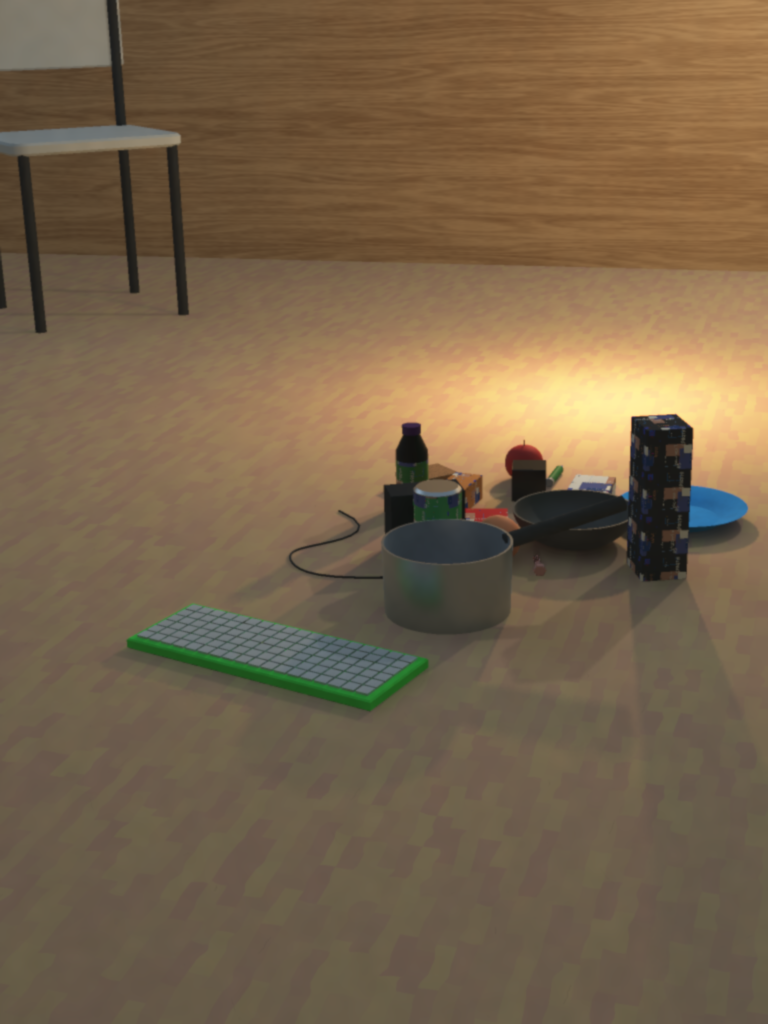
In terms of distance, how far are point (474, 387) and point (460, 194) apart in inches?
60.60

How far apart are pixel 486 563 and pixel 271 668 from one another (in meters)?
0.303

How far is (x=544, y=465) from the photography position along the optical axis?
2.302m

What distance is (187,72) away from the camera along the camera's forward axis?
4.488 m

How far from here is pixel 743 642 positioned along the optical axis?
5.837 ft

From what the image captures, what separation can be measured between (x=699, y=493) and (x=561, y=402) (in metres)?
0.646

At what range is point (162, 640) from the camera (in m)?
1.785

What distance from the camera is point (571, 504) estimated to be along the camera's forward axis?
2194mm

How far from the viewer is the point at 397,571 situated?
5.987ft

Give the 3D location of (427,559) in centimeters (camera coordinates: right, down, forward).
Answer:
(5.9, 6.4, 196.0)

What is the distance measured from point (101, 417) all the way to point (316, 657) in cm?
126.7

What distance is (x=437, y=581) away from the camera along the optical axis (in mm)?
1798

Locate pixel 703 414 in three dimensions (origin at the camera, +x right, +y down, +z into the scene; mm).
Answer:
(609, -186, 2763)

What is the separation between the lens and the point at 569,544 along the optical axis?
2051mm

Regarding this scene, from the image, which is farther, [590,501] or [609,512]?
[590,501]

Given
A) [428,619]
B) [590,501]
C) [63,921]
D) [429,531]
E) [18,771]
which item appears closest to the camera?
[63,921]

